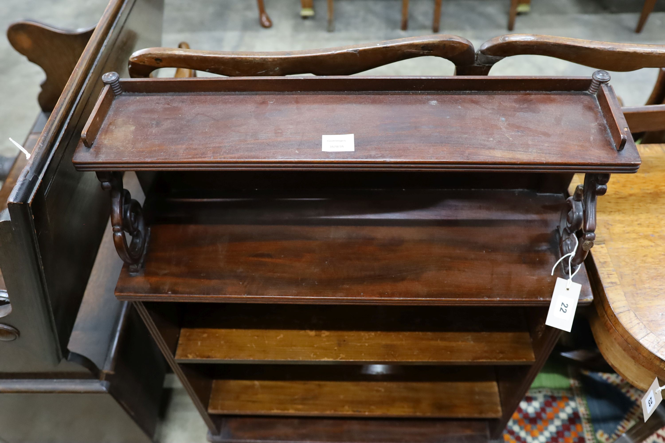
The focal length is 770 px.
Q1. Does the wooden chair located at column 304, row 59 sit beyond the 0.46 m mark from the camera?
A1. Yes.

Q2. Does the carved scroll bracket located at column 125, row 221 sit beyond the 0.4 m mark from the camera?
A2. Yes.

Q3. Does the spot at column 448, row 340 sit beyond the 0.7 m mark from the camera?
A3. Yes.

